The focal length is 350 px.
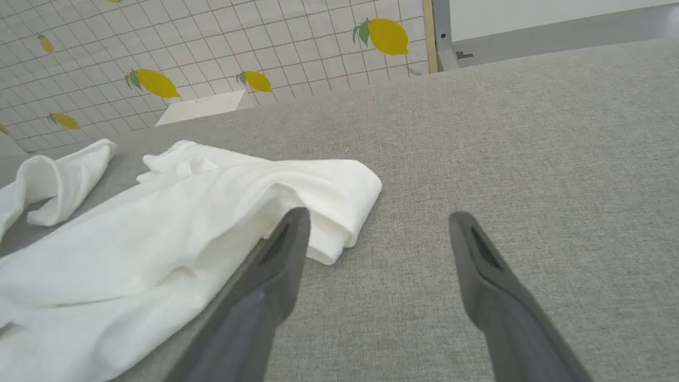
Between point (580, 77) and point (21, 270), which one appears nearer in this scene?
point (21, 270)

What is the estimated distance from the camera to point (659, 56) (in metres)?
0.27

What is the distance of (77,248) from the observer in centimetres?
21.6

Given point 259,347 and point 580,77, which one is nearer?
point 259,347

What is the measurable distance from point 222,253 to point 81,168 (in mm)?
199

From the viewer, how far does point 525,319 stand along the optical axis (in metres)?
0.07

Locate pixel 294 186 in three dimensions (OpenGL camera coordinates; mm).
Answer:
(-24, 2, -197)

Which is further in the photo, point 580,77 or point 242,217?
point 580,77

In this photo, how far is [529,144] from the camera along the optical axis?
22.8 centimetres

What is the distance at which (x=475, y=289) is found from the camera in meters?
0.08

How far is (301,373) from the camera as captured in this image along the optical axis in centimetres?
16.2

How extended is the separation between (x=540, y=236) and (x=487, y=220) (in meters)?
0.03

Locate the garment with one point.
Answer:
[122,253]

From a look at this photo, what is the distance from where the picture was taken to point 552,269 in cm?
16.6

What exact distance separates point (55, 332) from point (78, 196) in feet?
0.51

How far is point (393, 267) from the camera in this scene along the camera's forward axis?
18.7cm

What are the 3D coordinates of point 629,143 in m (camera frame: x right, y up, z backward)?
(0.186, 0.030, -0.209)

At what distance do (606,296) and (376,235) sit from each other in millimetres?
115
